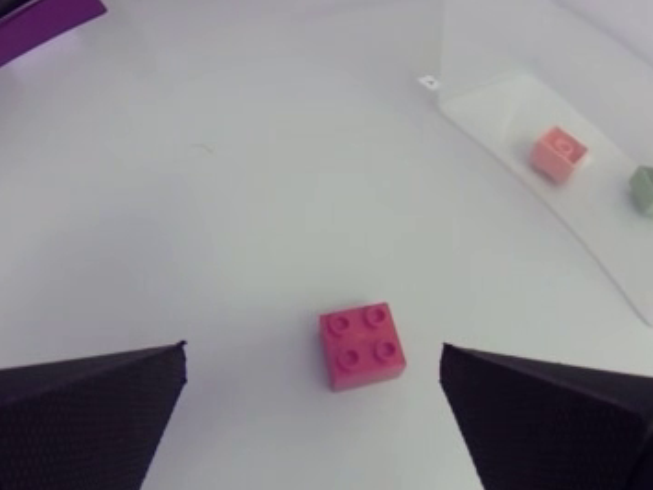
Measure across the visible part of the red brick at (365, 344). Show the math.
Actual size ~ 3.3 cm
Edge pixels: (323, 355), (398, 336)
Size in pixels = sqrt((398 - 323)**2 + (355 - 336)**2) = 77 px
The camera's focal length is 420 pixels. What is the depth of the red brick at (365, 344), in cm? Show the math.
Depth = focal length * actual size / size in pixels = 420 * 3.3 / 77 = 18.0 cm
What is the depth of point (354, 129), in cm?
28.1
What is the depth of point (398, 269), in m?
0.218
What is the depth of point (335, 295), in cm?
21.0
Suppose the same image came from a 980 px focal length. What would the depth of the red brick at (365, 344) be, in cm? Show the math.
Depth = focal length * actual size / size in pixels = 980 * 3.3 / 77 = 42.0 cm
